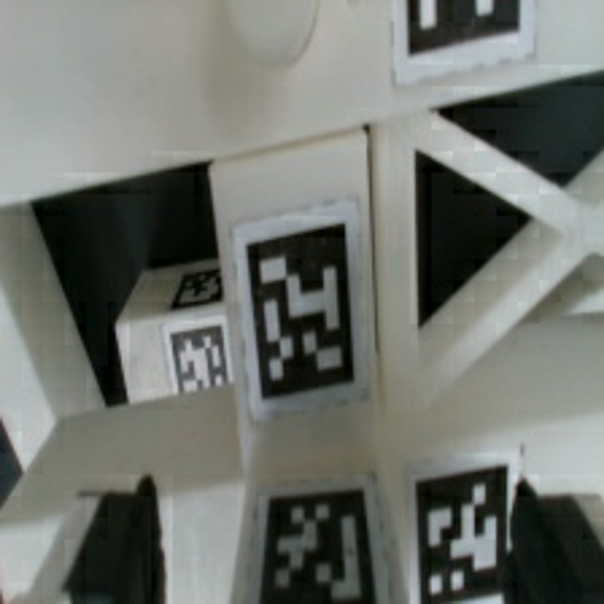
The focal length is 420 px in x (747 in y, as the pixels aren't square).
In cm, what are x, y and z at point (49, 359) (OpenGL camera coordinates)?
(-10.3, -1.4, -17.2)

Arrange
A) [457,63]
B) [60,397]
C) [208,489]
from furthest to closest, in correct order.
1. [60,397]
2. [208,489]
3. [457,63]

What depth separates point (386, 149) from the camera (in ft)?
0.286

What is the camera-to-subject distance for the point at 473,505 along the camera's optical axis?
92 millimetres

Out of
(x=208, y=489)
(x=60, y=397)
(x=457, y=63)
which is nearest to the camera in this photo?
(x=457, y=63)

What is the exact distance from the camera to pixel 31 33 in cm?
7.7

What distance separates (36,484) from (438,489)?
0.327 feet

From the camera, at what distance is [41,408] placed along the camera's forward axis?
0.167m

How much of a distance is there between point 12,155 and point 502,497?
0.106m

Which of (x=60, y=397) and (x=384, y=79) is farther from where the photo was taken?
(x=60, y=397)

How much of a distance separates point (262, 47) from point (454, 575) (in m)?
0.075

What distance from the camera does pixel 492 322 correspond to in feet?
0.308

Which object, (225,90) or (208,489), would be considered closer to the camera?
(225,90)

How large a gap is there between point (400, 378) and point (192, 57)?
5.7cm

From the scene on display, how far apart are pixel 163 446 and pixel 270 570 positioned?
48 millimetres

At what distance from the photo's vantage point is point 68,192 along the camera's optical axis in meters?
0.179

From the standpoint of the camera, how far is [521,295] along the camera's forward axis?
0.093m

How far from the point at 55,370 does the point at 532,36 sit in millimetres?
178

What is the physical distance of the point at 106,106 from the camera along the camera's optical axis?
0.079m

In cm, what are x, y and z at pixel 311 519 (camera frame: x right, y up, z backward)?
(0.1, -2.3, -8.0)

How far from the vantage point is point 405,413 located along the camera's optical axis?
9.7 cm

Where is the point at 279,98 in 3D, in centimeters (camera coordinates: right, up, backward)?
(-0.5, 2.1, -7.8)
